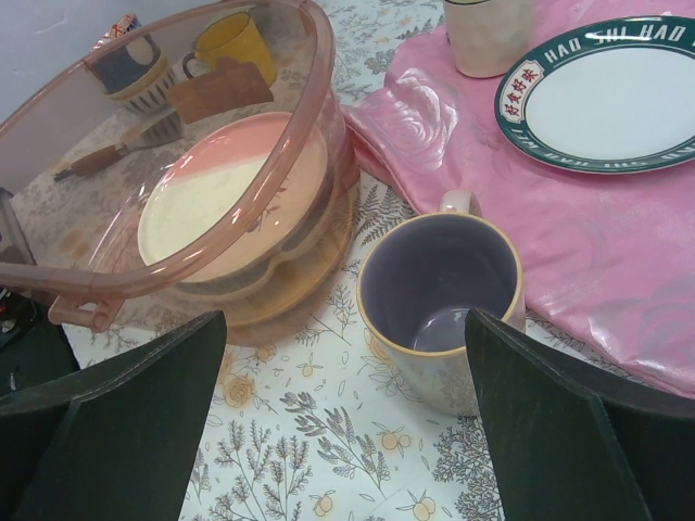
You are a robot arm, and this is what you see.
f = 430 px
Going by depth from the camera, is pixel [194, 23] the nearer one relative to pixel [266, 478]?
Answer:
No.
Roughly how far is pixel [671, 272] from pixel [478, 385] in the actual scene? Reply in plain English.
Answer:
The distance is about 23.8 cm.
Which sits in front relative to the camera, pixel [591, 414] or pixel [478, 385]? Reply in plain English.
Answer:
Pixel [591, 414] is closest.
How far away does pixel [489, 131] sit from the point where this was shot? Reply in plain English.
Answer:
Maybe 40.8 cm.
Estimate the distance between the camera and pixel [671, 272]. Reply in plain English.
Answer:
Pixel [671, 272] sits about 28.6 cm away.
Tell me if pixel [39, 202] is beyond 93 cm from the camera.
Answer:
No.
